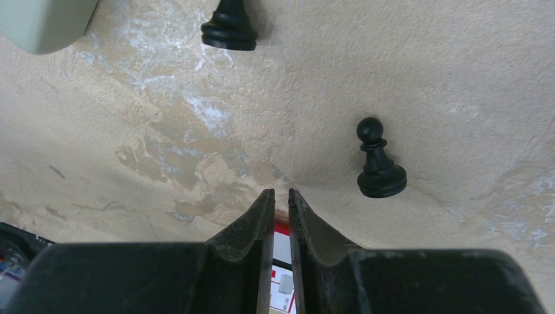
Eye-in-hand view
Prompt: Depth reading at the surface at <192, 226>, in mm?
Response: I'd estimate 217 mm.

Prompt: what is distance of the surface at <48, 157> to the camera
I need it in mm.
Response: That's 217 mm.

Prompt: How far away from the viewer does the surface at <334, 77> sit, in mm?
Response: 116 mm.

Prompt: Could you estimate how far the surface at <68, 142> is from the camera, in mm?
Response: I'd estimate 198 mm.

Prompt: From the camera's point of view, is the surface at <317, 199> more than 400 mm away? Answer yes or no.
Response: no

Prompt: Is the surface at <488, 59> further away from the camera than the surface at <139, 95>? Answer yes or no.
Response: no

